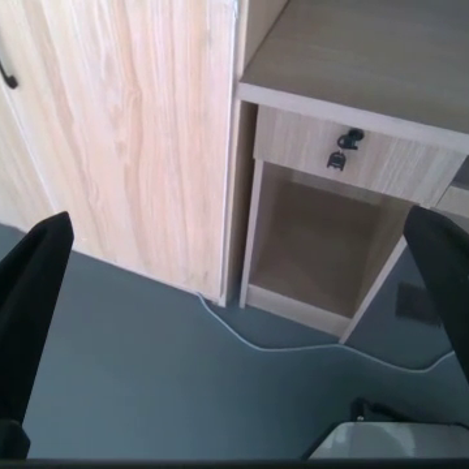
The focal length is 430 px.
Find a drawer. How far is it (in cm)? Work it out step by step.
Pixel: (400, 168)
Edge pixels: (257, 134), (450, 180)
Size in pixels = √((450 − 257)² + (180 − 134)²) = 198 px
Actual size ≈ 29.2 cm
Distance from the camera = focal length × actual size / size in pixels = 430 × 29.2 / 198 = 63.4 cm
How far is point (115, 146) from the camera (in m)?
0.799
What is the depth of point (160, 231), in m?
0.961
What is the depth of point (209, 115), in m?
0.670
